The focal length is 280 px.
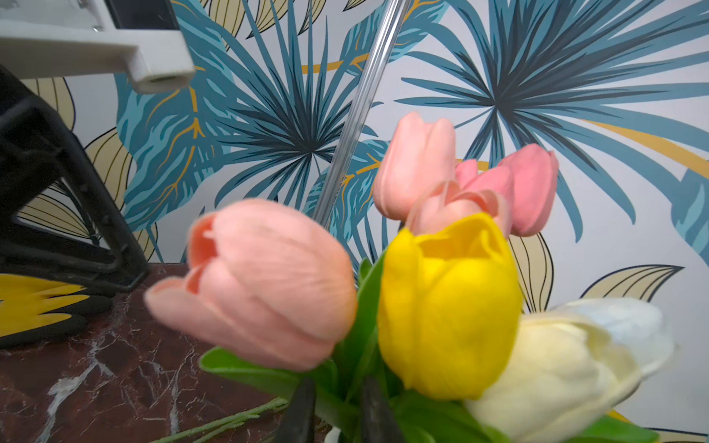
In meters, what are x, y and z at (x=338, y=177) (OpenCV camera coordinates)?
(-0.044, -0.107, 0.730)

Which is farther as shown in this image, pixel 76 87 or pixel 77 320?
pixel 76 87

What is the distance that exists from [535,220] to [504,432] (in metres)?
0.099

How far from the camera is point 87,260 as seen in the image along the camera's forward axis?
12.1cm

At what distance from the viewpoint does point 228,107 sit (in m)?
0.522

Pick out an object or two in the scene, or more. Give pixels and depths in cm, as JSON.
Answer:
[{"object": "yellow tulip", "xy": [445, 302], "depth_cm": 5.6}, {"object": "white tulip", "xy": [570, 363], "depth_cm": 7.1}]

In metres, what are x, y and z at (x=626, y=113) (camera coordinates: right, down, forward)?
(0.349, -0.129, 0.388)

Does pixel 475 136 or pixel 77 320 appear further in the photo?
pixel 475 136

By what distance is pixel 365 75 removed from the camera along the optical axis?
0.671m

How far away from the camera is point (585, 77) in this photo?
1.382 feet

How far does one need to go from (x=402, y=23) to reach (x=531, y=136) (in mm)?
384

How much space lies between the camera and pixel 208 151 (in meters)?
0.532

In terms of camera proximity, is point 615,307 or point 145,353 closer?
point 615,307

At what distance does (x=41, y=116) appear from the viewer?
0.099 m

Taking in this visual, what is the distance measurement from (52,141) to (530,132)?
0.539 m

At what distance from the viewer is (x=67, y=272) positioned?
0.373 feet

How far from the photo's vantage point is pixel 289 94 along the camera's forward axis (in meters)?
0.586

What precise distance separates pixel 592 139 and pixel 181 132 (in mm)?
645
